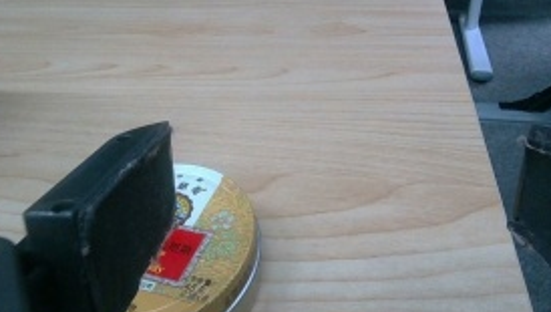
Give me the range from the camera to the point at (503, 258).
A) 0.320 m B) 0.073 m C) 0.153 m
C
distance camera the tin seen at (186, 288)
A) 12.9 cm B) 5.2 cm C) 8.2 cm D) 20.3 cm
A
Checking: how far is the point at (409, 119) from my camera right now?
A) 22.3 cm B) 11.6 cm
A
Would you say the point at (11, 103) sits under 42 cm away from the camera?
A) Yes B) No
A
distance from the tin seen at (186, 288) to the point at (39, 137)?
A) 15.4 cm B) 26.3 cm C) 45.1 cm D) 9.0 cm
A
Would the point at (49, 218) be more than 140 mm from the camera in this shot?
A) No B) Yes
A
